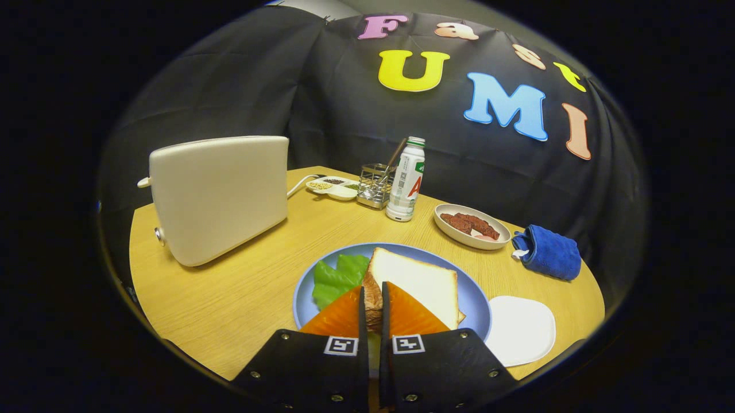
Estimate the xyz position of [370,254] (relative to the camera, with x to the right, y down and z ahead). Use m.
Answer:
(-0.005, 0.065, 0.252)

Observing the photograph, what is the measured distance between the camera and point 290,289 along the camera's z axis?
0.190 metres

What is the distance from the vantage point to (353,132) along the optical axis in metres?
0.767

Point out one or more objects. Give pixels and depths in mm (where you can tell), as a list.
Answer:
- white bottle (406, 180): 372 mm
- wire holder (376, 184)
- blue plate (476, 298): 180 mm
- divided dish (333, 186): 481 mm
- leafy greens (336, 278)
- bread slice (419, 278)

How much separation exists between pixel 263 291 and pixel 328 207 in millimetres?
272

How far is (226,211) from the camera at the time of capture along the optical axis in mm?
184

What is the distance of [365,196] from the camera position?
0.447 m

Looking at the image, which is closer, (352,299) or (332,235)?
(352,299)

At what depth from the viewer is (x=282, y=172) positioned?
25.8 centimetres

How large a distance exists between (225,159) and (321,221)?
0.228 m

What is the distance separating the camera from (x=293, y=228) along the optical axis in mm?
311

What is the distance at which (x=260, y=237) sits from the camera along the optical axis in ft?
0.874

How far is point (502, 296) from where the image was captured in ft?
0.662

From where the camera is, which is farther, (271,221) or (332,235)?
(332,235)

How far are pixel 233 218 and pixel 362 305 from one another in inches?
8.22

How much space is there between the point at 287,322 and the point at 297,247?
14.0cm

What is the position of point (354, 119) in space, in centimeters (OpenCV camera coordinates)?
(-8.5, -48.7, 74.3)

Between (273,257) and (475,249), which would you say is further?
(475,249)
